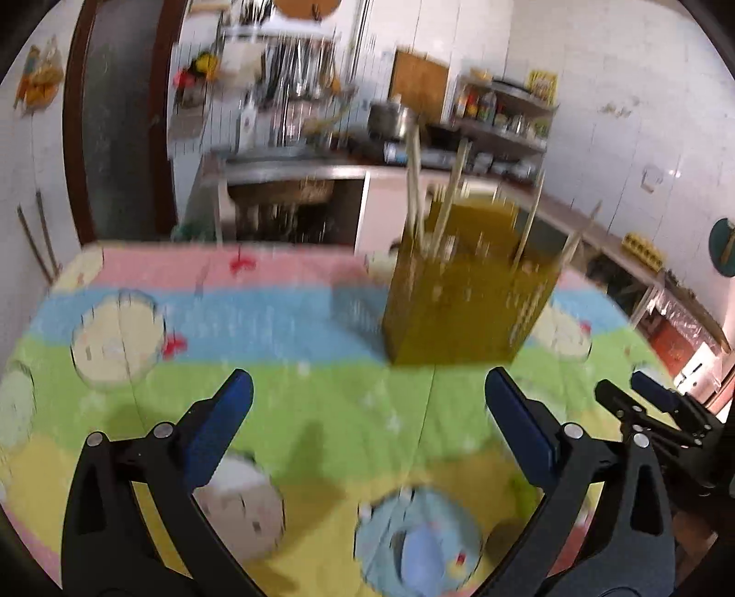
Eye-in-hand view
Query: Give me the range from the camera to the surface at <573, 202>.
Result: 1518 mm
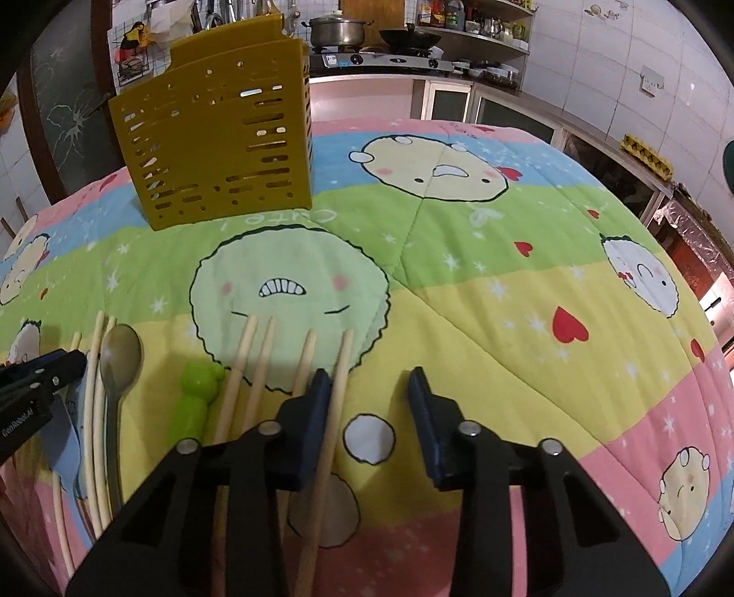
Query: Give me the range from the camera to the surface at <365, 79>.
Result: 906 mm
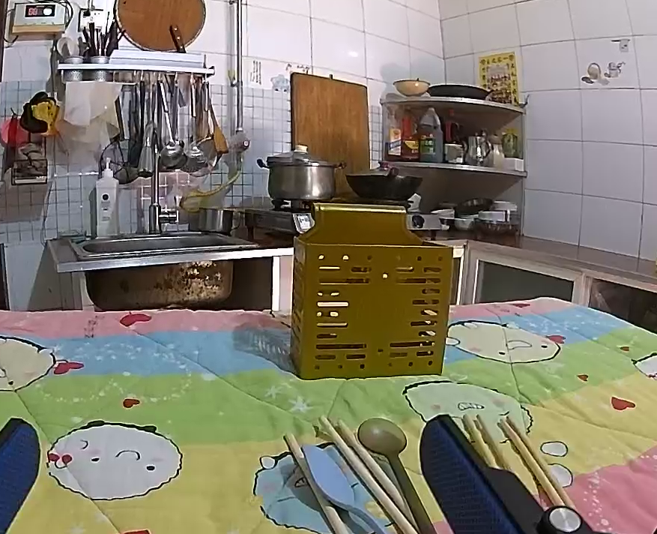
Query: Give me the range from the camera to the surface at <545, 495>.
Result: 253 mm
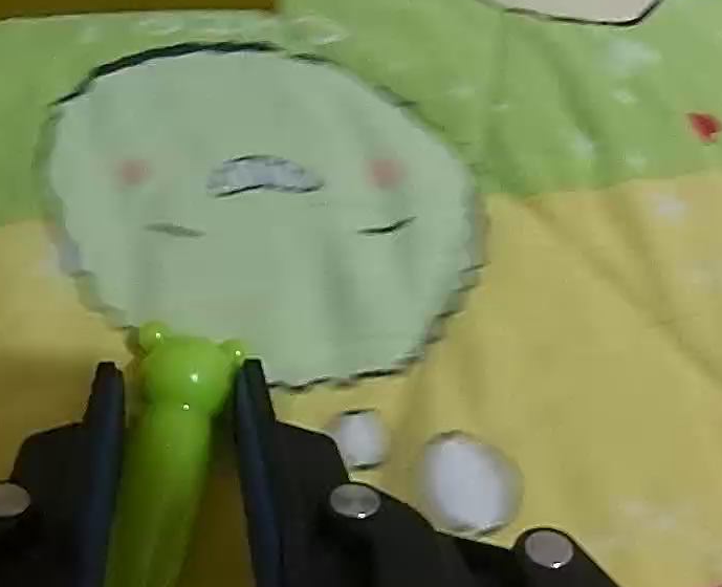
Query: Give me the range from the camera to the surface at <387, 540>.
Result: 76 mm
